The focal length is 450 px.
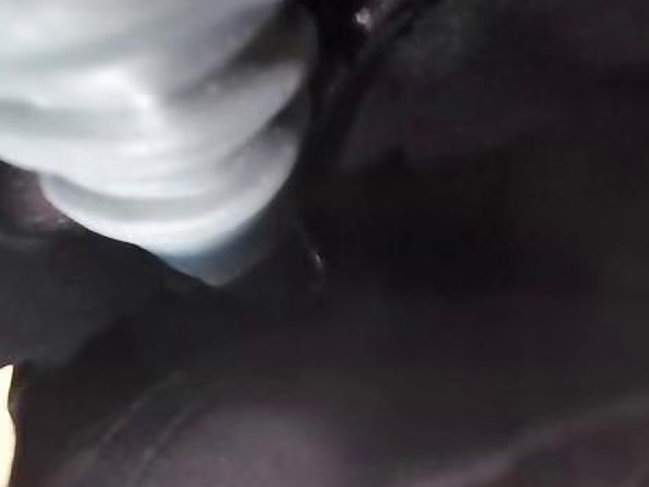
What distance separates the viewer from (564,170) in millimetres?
75

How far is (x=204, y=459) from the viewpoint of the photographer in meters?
0.071

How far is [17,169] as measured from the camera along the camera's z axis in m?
0.084

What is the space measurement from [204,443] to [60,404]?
3.2 cm

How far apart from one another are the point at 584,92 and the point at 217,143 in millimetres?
63

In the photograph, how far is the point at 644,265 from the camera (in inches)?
2.84

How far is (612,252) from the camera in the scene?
0.073 meters

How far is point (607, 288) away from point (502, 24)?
0.163 feet

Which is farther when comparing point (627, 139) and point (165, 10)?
point (627, 139)

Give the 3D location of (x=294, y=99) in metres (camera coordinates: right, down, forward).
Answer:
(-0.005, -0.022, 0.072)

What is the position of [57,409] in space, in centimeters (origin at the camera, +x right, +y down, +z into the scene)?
(-4.9, 3.0, 8.3)

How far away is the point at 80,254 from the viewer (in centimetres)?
9.0

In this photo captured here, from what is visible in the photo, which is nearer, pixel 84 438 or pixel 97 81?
pixel 97 81

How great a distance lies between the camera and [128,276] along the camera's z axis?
0.092m

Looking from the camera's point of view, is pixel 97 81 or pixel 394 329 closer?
pixel 97 81

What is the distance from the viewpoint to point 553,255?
0.240 feet

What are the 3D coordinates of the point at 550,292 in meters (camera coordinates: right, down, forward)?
(0.038, 0.008, 0.072)

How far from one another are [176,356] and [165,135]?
0.135 ft

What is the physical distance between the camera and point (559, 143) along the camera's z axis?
7.7 cm

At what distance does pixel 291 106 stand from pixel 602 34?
0.056 metres
